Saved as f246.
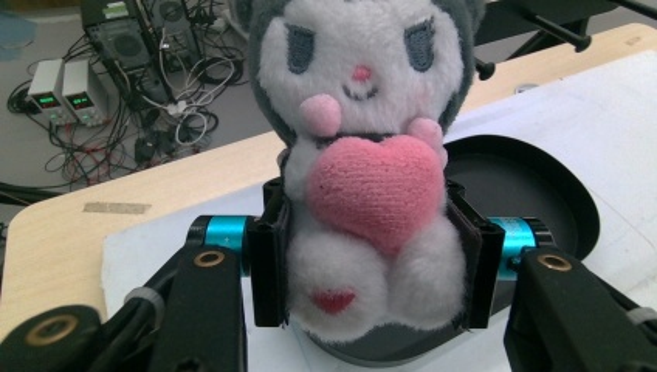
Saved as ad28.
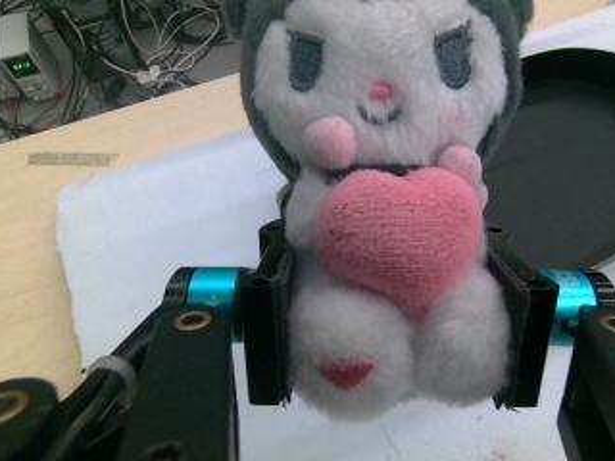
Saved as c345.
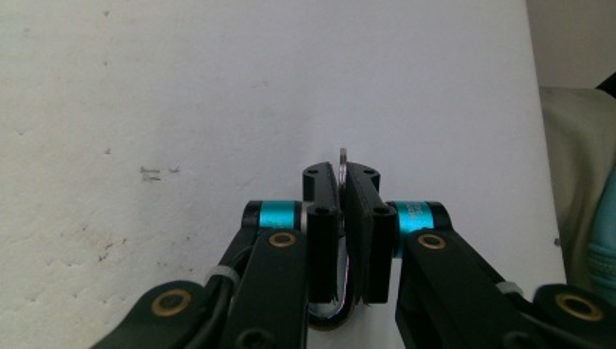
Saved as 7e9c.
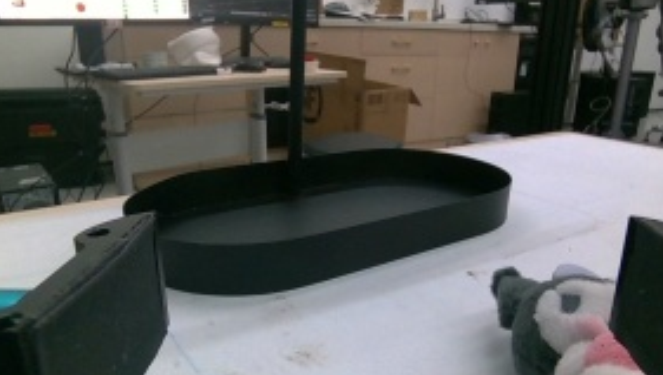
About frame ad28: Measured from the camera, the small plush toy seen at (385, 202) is 0.058 metres away.
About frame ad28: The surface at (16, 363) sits 0.250 metres from the camera.
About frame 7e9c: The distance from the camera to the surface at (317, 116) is 2.590 metres.
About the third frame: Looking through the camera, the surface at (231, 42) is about 0.142 metres away.
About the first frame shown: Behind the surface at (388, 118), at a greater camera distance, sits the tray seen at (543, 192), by 0.280 metres.
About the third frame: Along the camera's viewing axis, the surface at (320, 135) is 0.131 metres out.
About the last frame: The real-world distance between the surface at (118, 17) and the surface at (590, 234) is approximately 1.604 metres.
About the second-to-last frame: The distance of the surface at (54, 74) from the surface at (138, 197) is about 0.070 metres.
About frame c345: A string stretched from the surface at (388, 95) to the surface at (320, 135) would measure 0.035 metres.
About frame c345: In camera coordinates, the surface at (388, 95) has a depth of 0.137 metres.
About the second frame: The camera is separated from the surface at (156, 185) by 0.294 metres.
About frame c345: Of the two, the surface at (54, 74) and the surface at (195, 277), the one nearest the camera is the surface at (195, 277).
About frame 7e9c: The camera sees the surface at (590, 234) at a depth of 0.365 metres.
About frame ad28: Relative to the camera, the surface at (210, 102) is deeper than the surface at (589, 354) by 0.298 metres.
